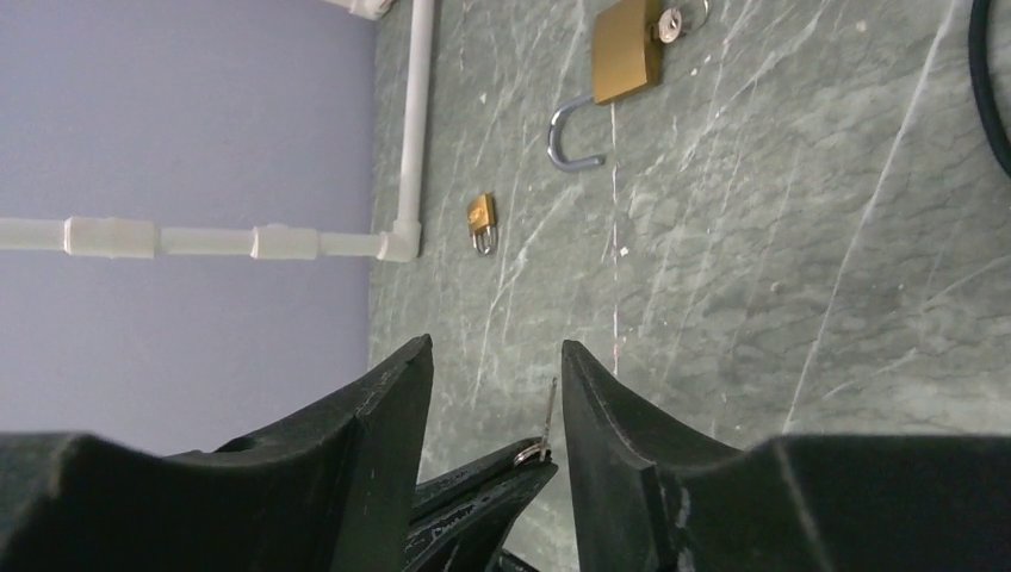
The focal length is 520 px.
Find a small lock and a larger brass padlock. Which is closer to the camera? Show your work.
Small lock: pixel (482, 223), depth ≈ 50.0 cm
Larger brass padlock: pixel (637, 26), depth ≈ 33.7 cm
Comparison: 33.7 < 50.0
Closer: larger brass padlock
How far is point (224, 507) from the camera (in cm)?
4.7
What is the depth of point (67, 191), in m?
0.595
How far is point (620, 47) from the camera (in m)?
0.349
